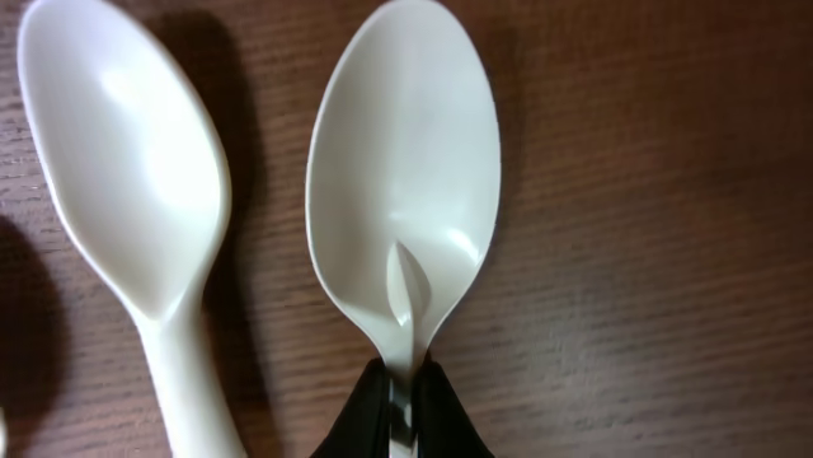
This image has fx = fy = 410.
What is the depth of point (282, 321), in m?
0.093
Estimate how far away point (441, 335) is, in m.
0.096
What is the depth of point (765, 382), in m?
0.103
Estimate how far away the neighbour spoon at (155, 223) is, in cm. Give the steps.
Physical size ≈ 3.1 cm
Edge pixels: (77, 248), (230, 200)
Size in the image = √((230 - 77)² + (248 - 200)²) = 160 px
Distance = focal length · physical size / size in the image = 410 · 3.1 / 160 = 7.9 cm
